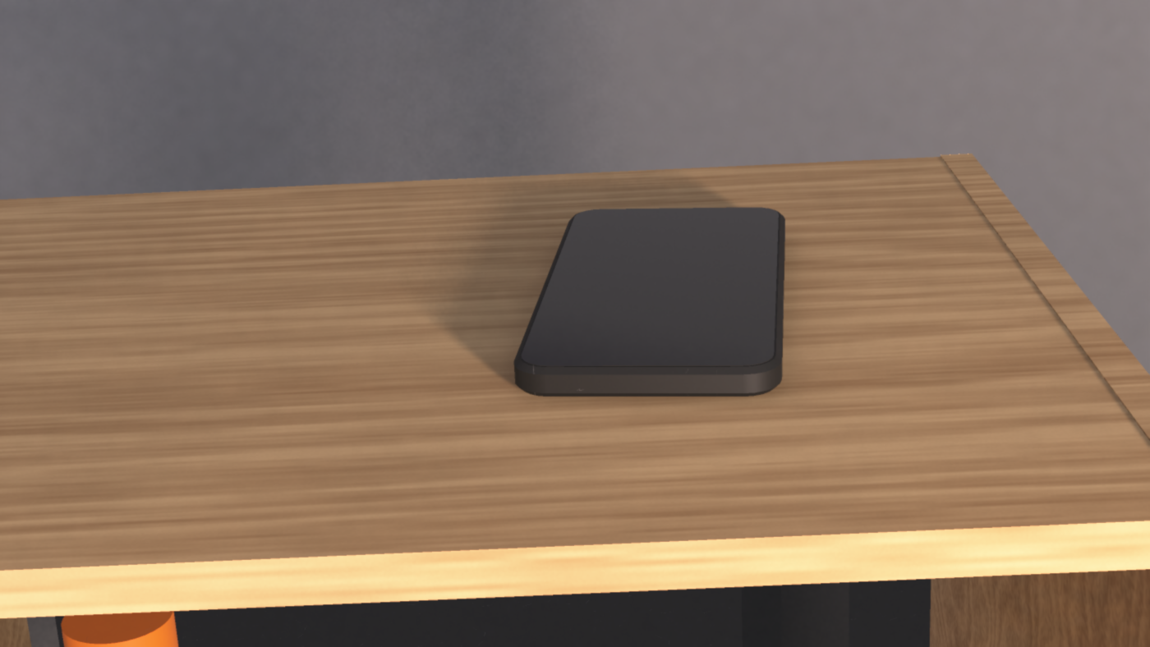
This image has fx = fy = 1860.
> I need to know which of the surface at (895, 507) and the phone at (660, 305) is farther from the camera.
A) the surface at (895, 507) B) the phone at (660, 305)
B) the phone at (660, 305)
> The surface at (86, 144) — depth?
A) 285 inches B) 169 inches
B) 169 inches
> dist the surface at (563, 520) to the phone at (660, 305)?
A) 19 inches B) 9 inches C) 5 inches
C) 5 inches
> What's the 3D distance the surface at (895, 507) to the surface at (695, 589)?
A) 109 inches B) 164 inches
A) 109 inches
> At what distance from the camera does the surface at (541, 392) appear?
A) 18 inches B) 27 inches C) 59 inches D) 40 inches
A) 18 inches
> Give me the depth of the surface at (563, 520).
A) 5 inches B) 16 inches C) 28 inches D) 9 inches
B) 16 inches
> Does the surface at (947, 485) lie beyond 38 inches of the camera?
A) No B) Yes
A) No
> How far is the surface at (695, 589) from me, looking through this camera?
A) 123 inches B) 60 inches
A) 123 inches
